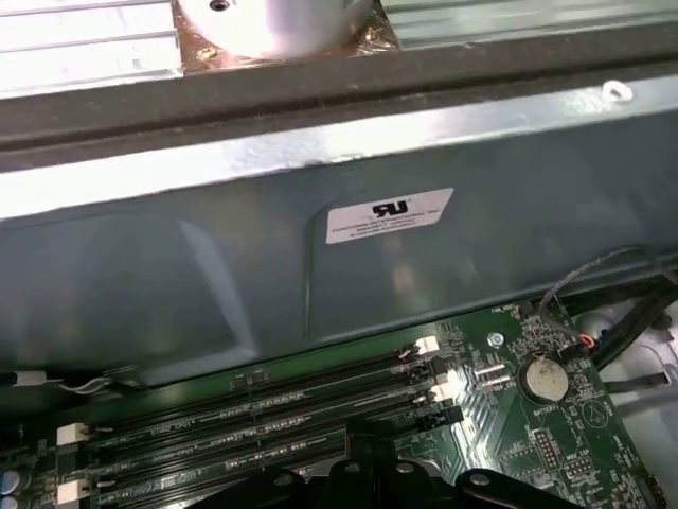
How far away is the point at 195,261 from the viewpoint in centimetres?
10.1

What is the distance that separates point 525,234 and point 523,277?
0.054 meters

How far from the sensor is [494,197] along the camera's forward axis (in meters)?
0.106

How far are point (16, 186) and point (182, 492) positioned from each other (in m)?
0.155

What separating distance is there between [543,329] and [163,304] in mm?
179

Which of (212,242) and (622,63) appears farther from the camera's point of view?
(212,242)

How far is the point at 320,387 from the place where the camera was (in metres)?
0.188

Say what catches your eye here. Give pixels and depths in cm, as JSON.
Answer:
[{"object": "case wall", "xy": [211, 265], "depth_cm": 10.4}, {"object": "white label", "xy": [389, 215], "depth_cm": 10.1}]

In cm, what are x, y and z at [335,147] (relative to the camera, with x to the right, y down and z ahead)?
(-0.1, -1.6, 5.9)

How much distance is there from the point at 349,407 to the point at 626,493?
4.95 inches

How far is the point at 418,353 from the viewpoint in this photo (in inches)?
7.26

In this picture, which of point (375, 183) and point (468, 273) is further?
point (468, 273)

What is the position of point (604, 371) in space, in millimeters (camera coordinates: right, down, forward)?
(139, 58, 218)

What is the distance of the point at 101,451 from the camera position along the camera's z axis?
0.166 m

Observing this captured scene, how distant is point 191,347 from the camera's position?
0.541 ft

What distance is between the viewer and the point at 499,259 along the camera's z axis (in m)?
0.155

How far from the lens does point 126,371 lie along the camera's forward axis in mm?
170
